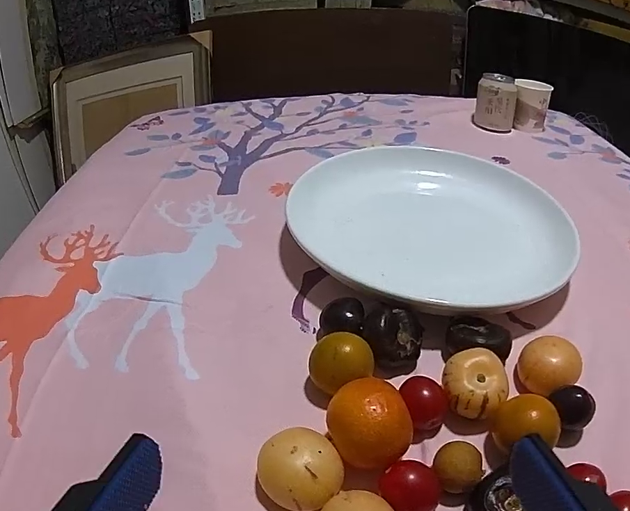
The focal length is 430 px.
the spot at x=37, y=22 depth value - 124 cm
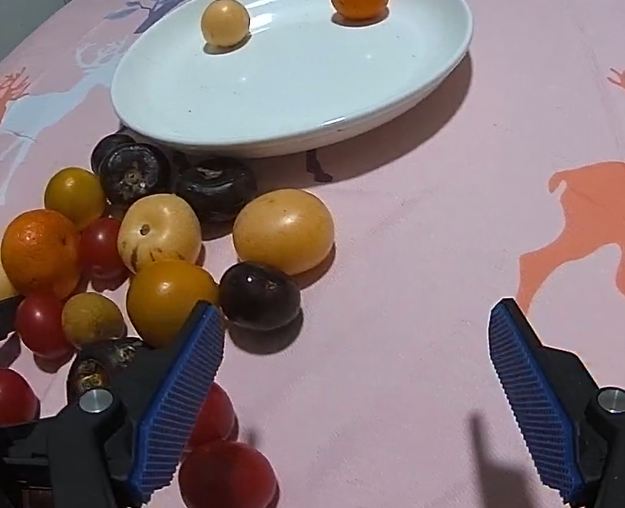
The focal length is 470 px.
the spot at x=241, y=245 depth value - 20 cm
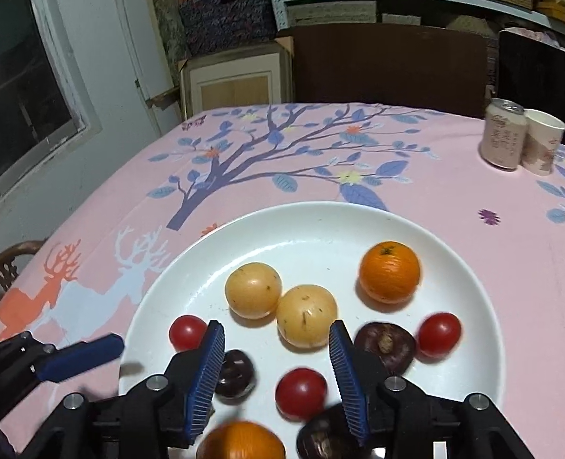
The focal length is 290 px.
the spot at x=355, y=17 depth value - 98 cm
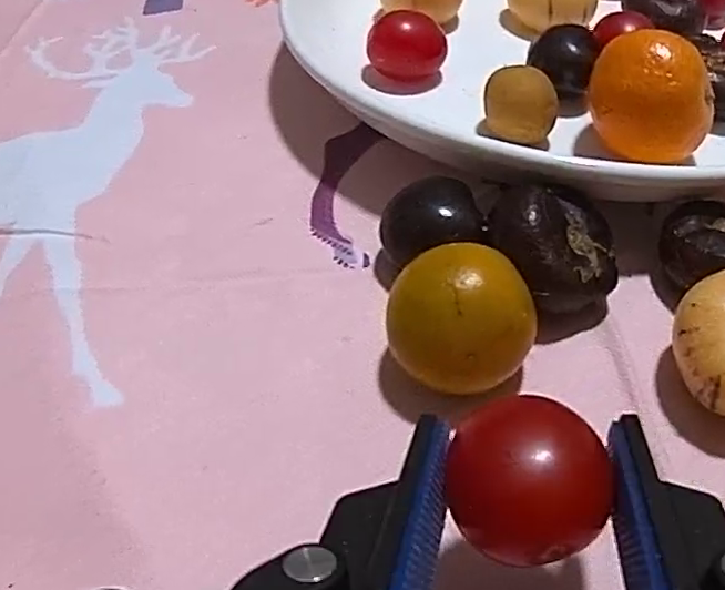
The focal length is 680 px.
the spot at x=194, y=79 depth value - 29 cm
